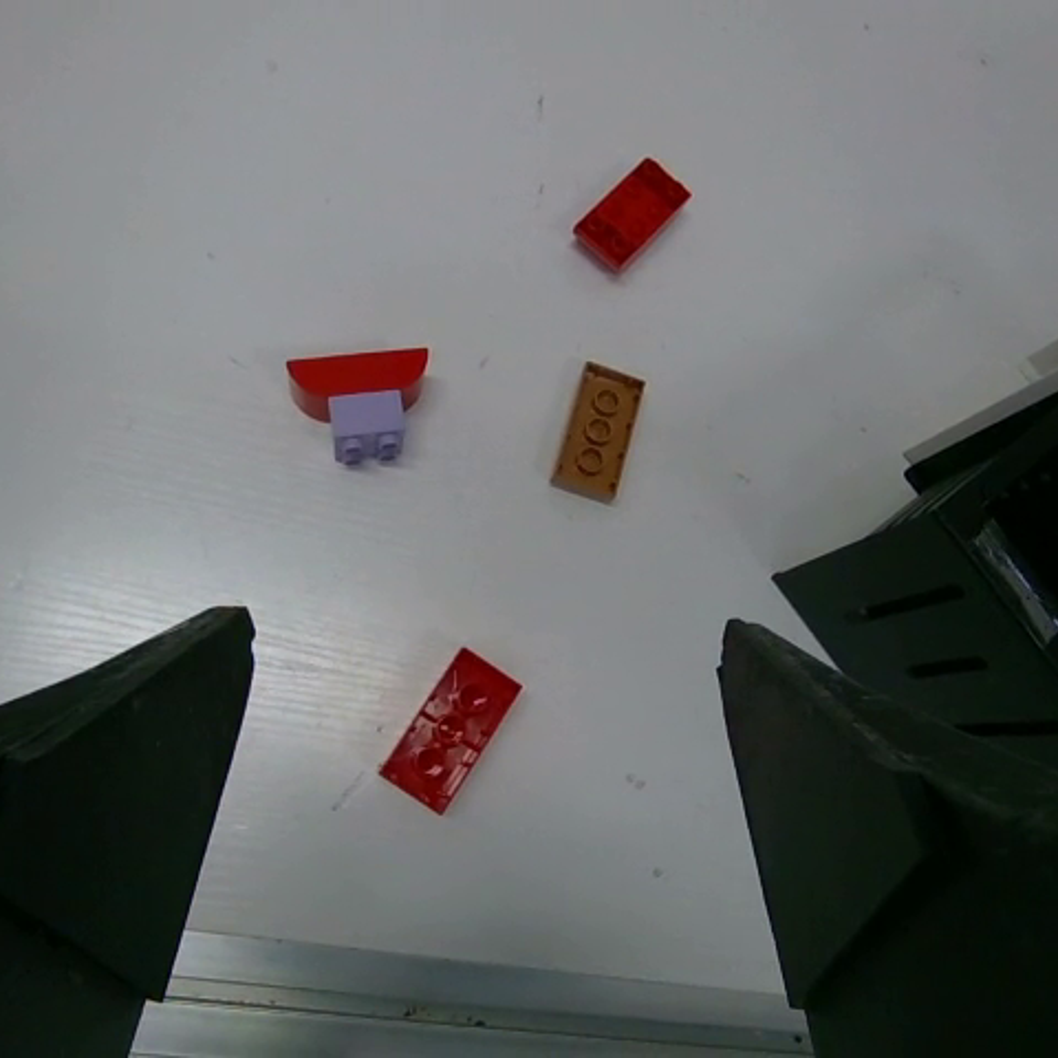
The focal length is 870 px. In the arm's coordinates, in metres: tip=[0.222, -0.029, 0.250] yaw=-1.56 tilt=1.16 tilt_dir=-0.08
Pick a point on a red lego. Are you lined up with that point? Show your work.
Red lego: at (455, 726)
Going straight down, the gripper lands at: (393, 720)
Offset right in the picture ≈ 0.026 m
Offset up in the picture ≈ -0.003 m
Picture right, in the arm's axes = (cos(yaw), sin(yaw)) = (cos(-1.56), sin(-1.56)) = (0.011, -1.000)
Picture up, in the arm's axes = (-sin(yaw), cos(yaw)) = (1.000, 0.011)
Move = offset right * picture right + offset up * picture up = 0.026 * (0.011, -1.000) + (-0.003) * (1.000, 0.011) = (-0.003, -0.026) m
Target = tip + move = (0.222, -0.029) + (-0.003, -0.026) = (0.219, -0.055) m
Length of the move = sqrt((-0.003)^2 + (-0.026)^2) = 0.026 m
Lined up (within 0.02 m)? 0.026 >= 0.02, so no
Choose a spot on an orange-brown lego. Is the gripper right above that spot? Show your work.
Orange-brown lego: at (607, 402)
Going straight down, the gripper lands at: (393, 720)
Offset right in the picture ≈ 0.097 m
Offset up in the picture ≈ 0.154 m
Picture right, in the arm's axes = (cos(yaw), sin(yaw)) = (cos(-1.56), sin(-1.56)) = (0.011, -1.000)
Picture up, in the arm's axes = (-sin(yaw), cos(yaw)) = (1.000, 0.011)
Move = offset right * picture right + offset up * picture up = 0.097 * (0.011, -1.000) + 0.154 * (1.000, 0.011) = (0.155, -0.095) m
Target = tip + move = (0.222, -0.029) + (0.155, -0.095) = (0.377, -0.124) m
Length of the move = sqrt(0.155^2 + (-0.095)^2) = 0.182 m
Lined up (within 0.02 m)? 0.182 >= 0.02, so no
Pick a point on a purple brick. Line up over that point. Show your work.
Purple brick: at (366, 419)
Going straight down, the gripper lands at: (393, 720)
Offset right in the picture ≈ -0.019 m
Offset up in the picture ≈ 0.126 m
Picture right, in the arm's axes = (cos(yaw), sin(yaw)) = (cos(-1.56), sin(-1.56)) = (0.011, -1.000)
Picture up, in the arm's axes = (-sin(yaw), cos(yaw)) = (1.000, 0.011)
Move = offset right * picture right + offset up * picture up = -0.019 * (0.011, -1.000) + 0.126 * (1.000, 0.011) = (0.126, 0.020) m
Target = tip + move = (0.222, -0.029) + (0.126, 0.020) = (0.348, -0.009) m
Length of the move = sqrt(0.126^2 + 0.020^2) = 0.128 m
Lined up before the move (within 0.02 m)? 0.128 >= 0.02, so no
